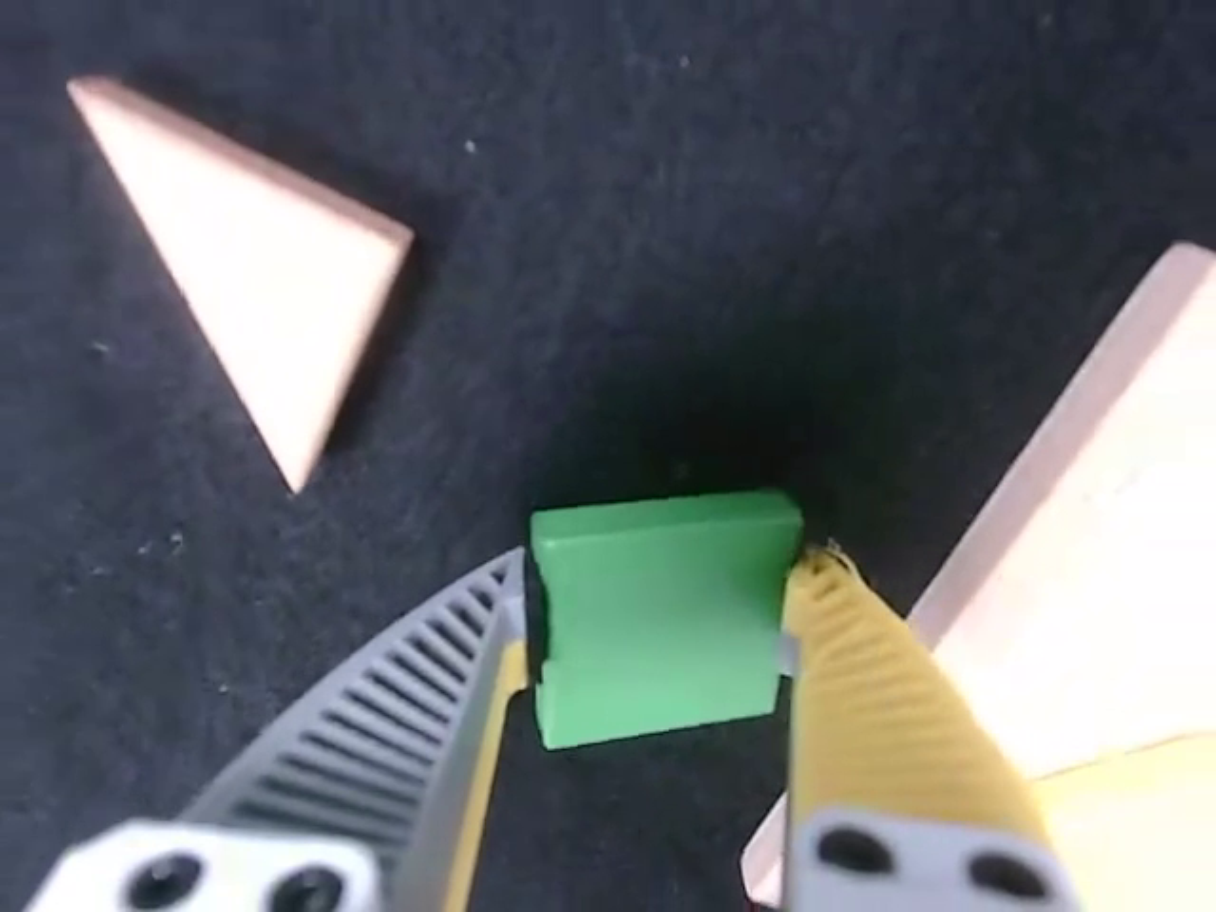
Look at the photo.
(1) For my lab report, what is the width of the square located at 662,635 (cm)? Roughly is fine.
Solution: 3 cm
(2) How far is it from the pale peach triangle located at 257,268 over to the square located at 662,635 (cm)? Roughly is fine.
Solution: 7 cm
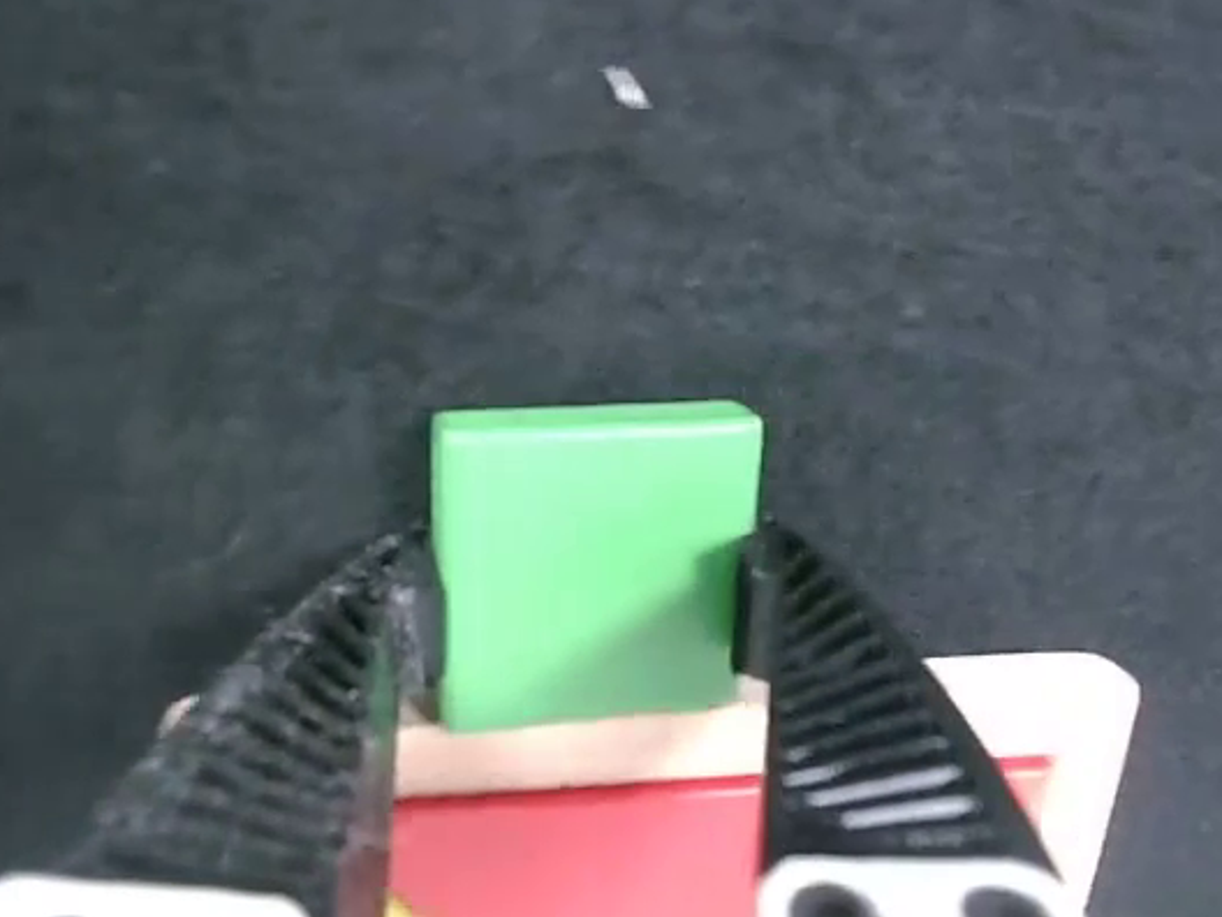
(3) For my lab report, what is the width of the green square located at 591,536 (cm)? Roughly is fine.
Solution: 3 cm
